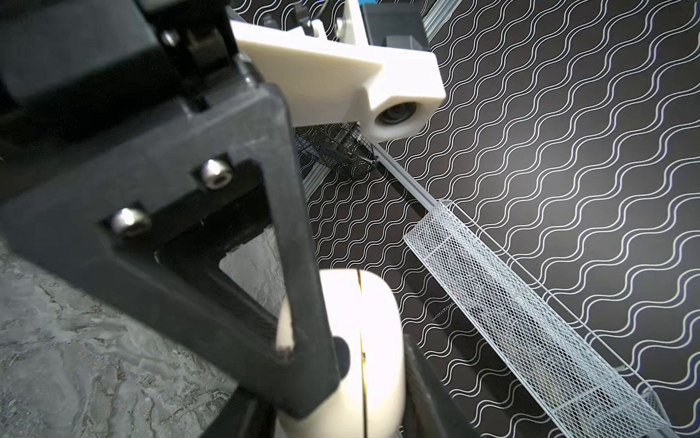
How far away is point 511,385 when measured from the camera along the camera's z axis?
0.496 metres

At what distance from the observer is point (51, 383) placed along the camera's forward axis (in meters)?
0.273

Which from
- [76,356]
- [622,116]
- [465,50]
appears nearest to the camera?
[76,356]

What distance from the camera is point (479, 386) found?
0.522m

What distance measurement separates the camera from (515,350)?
1.273 ft

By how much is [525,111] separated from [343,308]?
2.215 ft

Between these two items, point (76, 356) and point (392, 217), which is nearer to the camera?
point (76, 356)

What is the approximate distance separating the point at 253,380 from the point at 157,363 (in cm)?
40.2

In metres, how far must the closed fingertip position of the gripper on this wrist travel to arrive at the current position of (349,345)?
0.021

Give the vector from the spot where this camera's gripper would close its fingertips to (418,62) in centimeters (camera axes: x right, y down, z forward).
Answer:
(3.4, -10.7, 0.4)

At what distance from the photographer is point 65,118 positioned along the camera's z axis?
0.171 feet

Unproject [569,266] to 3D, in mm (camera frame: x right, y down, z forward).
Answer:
(451, 97, 475)

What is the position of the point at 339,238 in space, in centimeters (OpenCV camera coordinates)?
(0.7, 7.6, 77.1)

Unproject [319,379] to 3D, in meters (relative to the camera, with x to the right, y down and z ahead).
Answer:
(-0.005, 0.043, 0.067)

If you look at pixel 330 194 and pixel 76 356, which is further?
pixel 330 194

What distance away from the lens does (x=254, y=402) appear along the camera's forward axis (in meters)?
0.065

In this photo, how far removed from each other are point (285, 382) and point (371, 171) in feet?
2.287

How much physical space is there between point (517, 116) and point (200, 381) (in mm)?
782

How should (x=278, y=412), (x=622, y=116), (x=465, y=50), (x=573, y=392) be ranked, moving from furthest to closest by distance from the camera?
(x=465, y=50) > (x=622, y=116) > (x=573, y=392) > (x=278, y=412)

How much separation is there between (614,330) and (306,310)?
0.639 m

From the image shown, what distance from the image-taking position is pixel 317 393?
2.63 inches

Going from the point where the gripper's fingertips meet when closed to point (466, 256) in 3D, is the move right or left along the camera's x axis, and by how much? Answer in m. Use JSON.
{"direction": "right", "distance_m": 0.239}

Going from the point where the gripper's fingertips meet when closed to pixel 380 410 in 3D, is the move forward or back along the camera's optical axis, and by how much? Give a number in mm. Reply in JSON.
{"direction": "back", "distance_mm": 22}

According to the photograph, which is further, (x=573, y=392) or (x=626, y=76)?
(x=626, y=76)

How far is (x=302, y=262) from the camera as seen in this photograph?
0.068 m

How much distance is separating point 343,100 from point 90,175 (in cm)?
8.5

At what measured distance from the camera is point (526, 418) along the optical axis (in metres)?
0.476
